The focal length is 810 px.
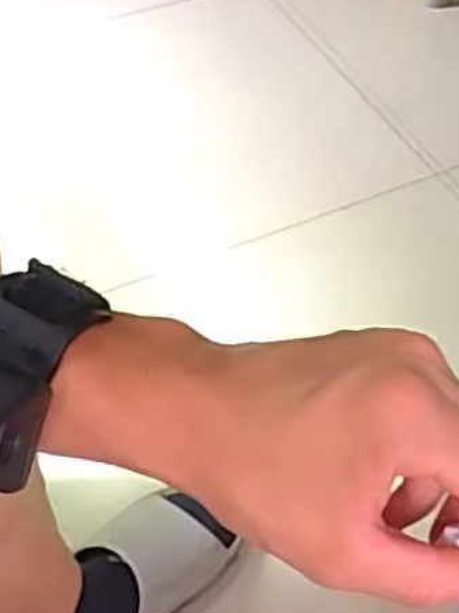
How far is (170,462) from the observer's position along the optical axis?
0.27 m

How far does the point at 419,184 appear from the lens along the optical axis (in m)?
1.07

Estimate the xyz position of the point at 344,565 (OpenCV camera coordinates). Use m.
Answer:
(0.036, 0.081, 0.251)

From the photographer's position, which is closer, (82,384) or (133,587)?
(82,384)

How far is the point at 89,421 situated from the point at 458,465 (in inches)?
4.68

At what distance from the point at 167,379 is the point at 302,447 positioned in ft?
0.17

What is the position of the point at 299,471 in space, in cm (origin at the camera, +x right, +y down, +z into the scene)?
(2.2, 5.1, 25.1)

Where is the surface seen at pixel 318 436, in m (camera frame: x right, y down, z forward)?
(0.028, 0.040, 0.246)

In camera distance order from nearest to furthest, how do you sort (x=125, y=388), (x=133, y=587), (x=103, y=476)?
(x=125, y=388) → (x=133, y=587) → (x=103, y=476)

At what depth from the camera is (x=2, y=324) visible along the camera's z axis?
0.28 meters

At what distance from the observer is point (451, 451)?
235 millimetres

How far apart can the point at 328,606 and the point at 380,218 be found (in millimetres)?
570

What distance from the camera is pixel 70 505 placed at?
819mm

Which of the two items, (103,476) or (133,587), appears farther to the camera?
(103,476)

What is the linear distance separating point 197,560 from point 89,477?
0.534ft

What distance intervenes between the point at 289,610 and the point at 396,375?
20.47 inches

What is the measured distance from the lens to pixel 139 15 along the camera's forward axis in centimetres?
154.8

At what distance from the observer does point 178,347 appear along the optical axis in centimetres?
28.1

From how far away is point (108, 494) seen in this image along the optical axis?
0.81 meters

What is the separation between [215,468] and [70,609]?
0.39 meters

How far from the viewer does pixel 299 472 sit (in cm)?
25.2

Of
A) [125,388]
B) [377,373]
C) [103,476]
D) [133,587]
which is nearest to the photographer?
[377,373]

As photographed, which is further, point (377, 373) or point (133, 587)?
point (133, 587)
